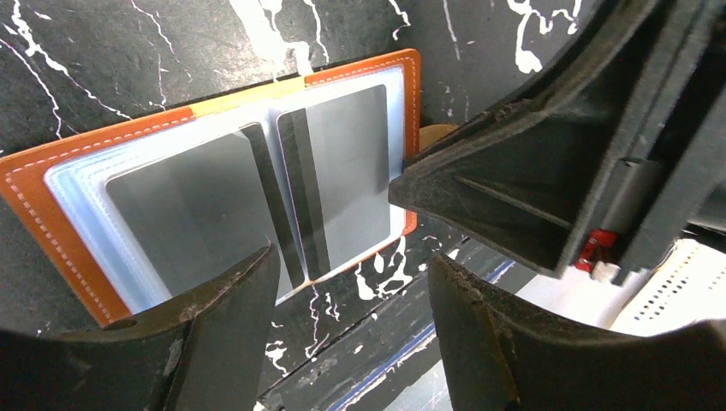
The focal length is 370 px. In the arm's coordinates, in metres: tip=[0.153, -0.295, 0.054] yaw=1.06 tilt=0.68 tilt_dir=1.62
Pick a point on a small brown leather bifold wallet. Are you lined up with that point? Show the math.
Small brown leather bifold wallet: at (150, 199)
Going straight down, the gripper lands at: (307, 213)
Error right in the picture ≈ -0.062 m
Error up in the picture ≈ 0.026 m
Picture right, in the arm's axes = (cos(yaw), sin(yaw)) = (cos(1.06), sin(1.06)) = (0.489, 0.872)
Picture up, in the arm's axes = (-sin(yaw), cos(yaw)) = (-0.872, 0.489)
Move = error right × picture right + error up × picture up = -0.062 × (0.489, 0.872) + 0.026 × (-0.872, 0.489) = (-0.053, -0.041) m
New position = tip + move = (0.153, -0.295) + (-0.053, -0.041) = (0.100, -0.336) m
Distance to move = √((-0.053)² + (-0.041)²) = 0.067 m
Lined up (within 0.02 m)? 0.067 ≥ 0.02, so no
